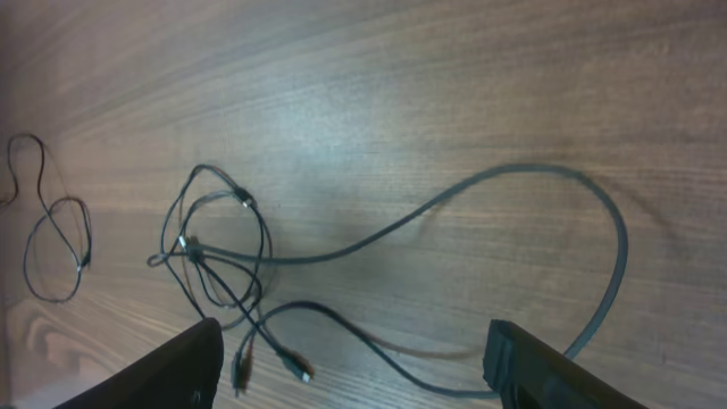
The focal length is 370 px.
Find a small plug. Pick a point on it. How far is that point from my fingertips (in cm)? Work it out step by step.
Where the fingertips would meet: pixel (359, 338), depth ≈ 9.5 cm
Small plug: pixel (297, 362), depth ≈ 33.0 cm
Ahead = object depth − fingertip depth = 33.0 − 9.5 = 23.5 cm
Right of the fingertips ≈ -5.6 cm
Down from the fingertips ≈ 10.9 cm
Total distance = √(ahead² + right² + down²) = √(23.5² + (-5.6)² + 10.9²) = 26.5 cm
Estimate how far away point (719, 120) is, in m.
0.179
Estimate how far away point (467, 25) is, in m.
0.240
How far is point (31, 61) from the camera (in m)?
0.624
